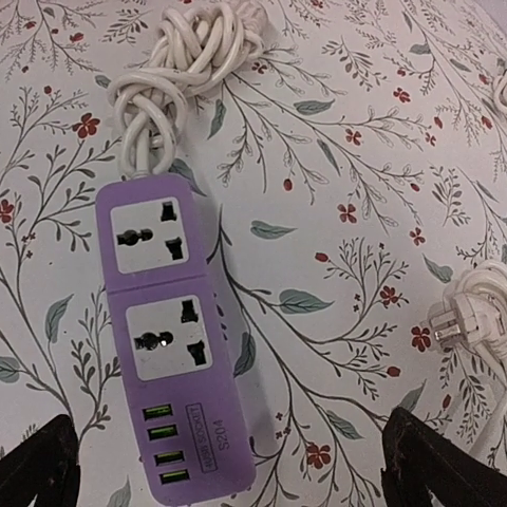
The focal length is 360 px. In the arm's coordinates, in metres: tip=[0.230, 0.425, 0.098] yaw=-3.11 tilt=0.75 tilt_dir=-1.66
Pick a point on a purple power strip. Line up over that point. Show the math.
Purple power strip: pixel (216, 467)
Spot straight below the gripper: (214, 412)
Error right in the image ≈ 0.000 m
Error up in the image ≈ -0.026 m
Image right, in the arm's axes = (cos(yaw), sin(yaw)) = (cos(-3.11), sin(-3.11)) = (-1.000, -0.032)
Image up, in the arm's axes = (-sin(yaw), cos(yaw)) = (0.032, -1.000)
Move = error right · image right + error up · image up = 0.000 · (-1.000, -0.032) + (-0.026) · (0.032, -1.000) = (-0.001, 0.026) m
Target = tip + move = (0.230, 0.425) + (-0.001, 0.026) = (0.229, 0.451) m
Length of the move = √((-0.001)² + 0.026²) = 0.026 m
Lined up already (within 0.02 m)? 0.026 ≥ 0.02, so no
